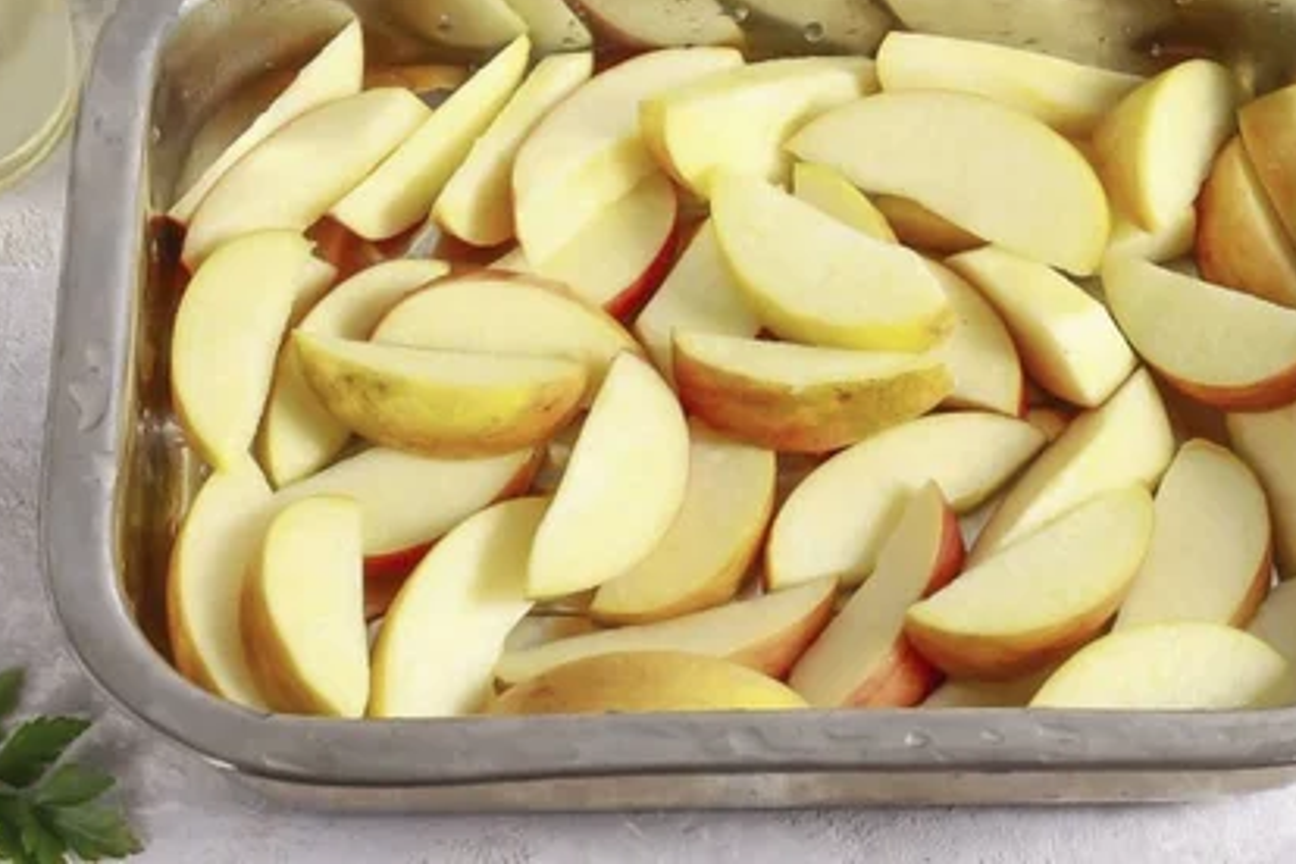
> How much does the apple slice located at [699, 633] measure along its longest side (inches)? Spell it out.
three inches
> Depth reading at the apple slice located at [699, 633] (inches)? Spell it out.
thirty-five inches
